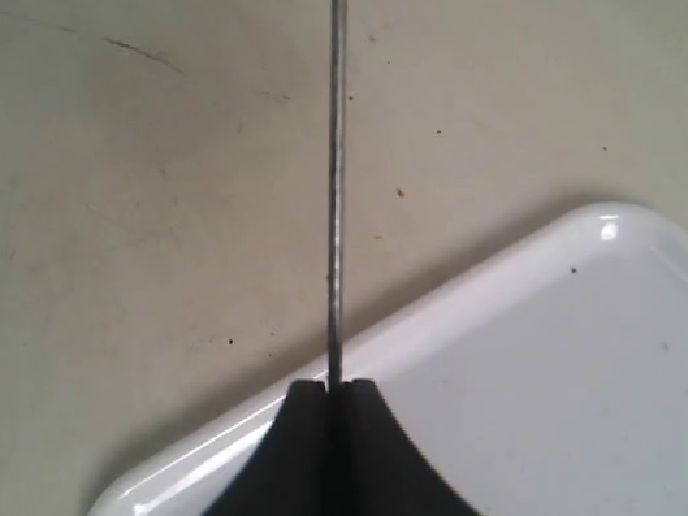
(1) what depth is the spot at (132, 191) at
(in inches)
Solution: 12.1 inches
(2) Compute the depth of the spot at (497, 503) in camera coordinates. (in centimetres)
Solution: 21.4 centimetres
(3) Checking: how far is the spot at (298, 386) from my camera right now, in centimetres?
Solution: 11.3 centimetres
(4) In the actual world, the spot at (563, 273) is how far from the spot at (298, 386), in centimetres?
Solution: 16.8 centimetres
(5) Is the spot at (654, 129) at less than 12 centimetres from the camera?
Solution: Nope
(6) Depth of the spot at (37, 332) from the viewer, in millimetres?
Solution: 274 millimetres
